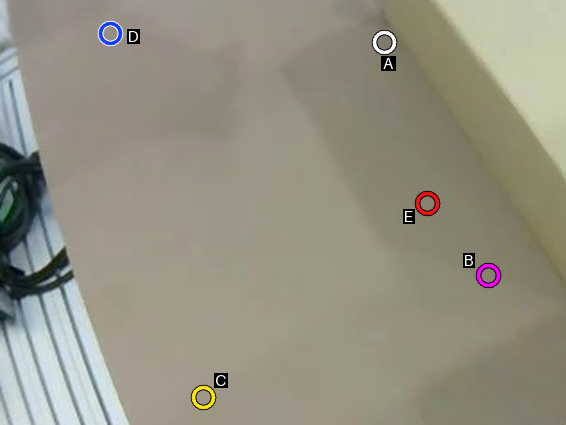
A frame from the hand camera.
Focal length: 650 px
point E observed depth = 504 mm
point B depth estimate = 464 mm
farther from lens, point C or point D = point D
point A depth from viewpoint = 579 mm
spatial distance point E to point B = 77 mm
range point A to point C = 348 mm
